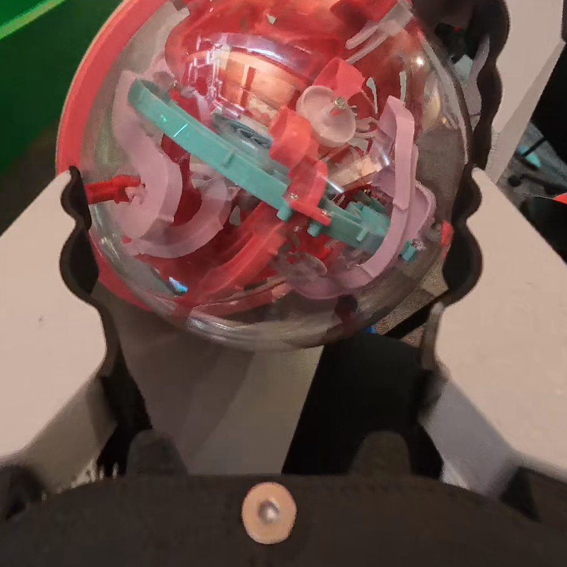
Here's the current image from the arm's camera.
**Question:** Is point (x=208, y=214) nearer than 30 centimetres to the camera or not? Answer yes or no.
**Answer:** yes

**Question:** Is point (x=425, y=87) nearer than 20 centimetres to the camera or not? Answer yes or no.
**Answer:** yes

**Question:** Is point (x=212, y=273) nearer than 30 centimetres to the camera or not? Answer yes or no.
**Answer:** yes

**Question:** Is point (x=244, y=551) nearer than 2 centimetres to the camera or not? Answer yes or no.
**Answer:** no

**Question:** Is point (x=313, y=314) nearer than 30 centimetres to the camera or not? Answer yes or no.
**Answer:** yes

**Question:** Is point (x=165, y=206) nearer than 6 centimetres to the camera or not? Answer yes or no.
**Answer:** no

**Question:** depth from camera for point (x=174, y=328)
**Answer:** 21.6 centimetres

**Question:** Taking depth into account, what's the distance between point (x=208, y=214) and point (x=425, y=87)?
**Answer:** 7.8 centimetres

